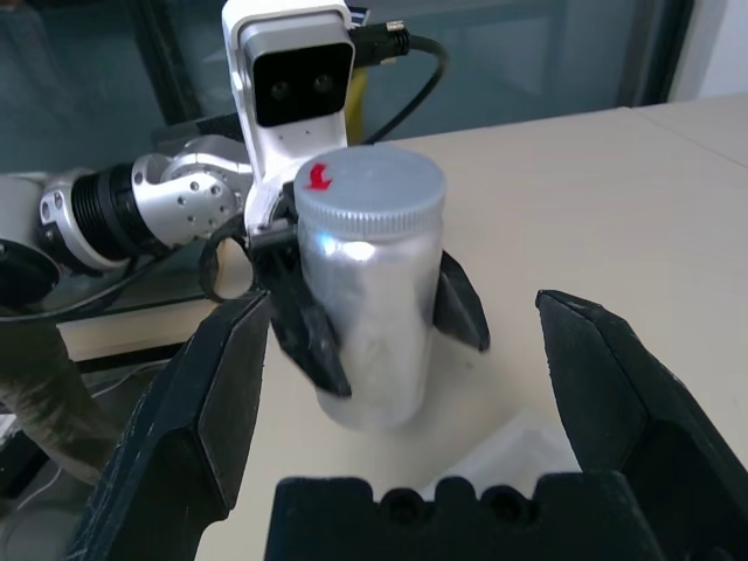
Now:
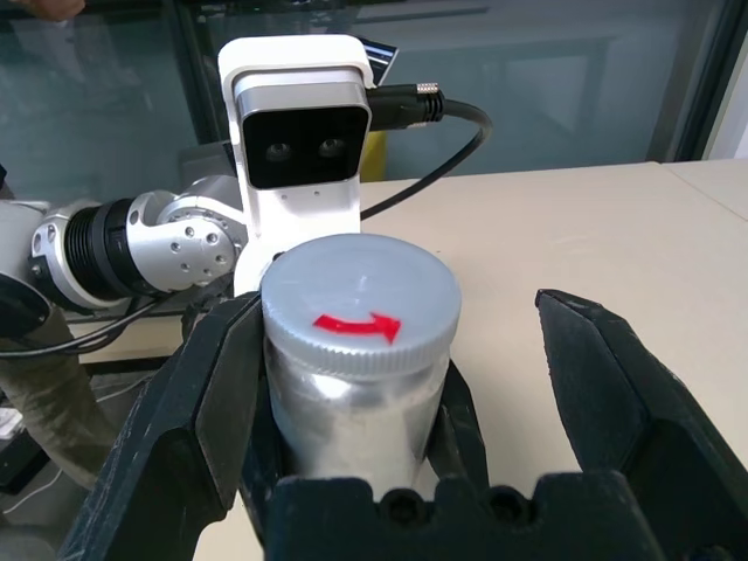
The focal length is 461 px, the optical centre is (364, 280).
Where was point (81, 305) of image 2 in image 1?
[92, 267]
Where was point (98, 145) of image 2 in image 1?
[64, 138]
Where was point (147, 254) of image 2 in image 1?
[155, 210]
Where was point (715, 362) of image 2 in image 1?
[686, 282]
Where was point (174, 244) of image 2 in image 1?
[180, 199]
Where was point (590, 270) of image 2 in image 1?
[566, 214]
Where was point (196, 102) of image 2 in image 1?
[162, 86]
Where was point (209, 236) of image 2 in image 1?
[213, 188]
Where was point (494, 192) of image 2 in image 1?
[468, 152]
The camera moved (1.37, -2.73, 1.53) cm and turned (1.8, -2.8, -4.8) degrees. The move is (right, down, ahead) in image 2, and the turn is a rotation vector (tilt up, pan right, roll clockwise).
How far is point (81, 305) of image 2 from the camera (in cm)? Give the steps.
In image 1: (92, 267)
Lens distortion: small
Corrected for the turn = (92, 267) rotated by (-1.8, 2.8, 4.8) degrees = (123, 260)
Shift in y = 260 - 305 = -45 px
Pixels from centre = 260 - 280 = -20 px
Depth = (focal length * move down - pixels from centre * move ahead) / shift = (461 * (-2.73) - (-20) * 1.53) / (-45) = (-1258.53 - (-30.6)) / (-45) = -1227.93 / (-45) = 27.3 cm
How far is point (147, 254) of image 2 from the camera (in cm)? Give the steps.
In image 1: (155, 210)
Lens distortion: small
Corrected for the turn = (155, 210) rotated by (-1.8, 2.8, 4.8) degrees = (188, 210)
Shift in y = 210 - 254 = -44 px
Pixels from centre = 210 - 280 = -70 px
Depth = (focal length * move down - pixels from centre * move ahead) / shift = (461 * (-2.73) - (-70) * 1.53) / (-44) = (-1258.53 - (-107.1)) / (-44) = -1151.43 / (-44) = 26.2 cm
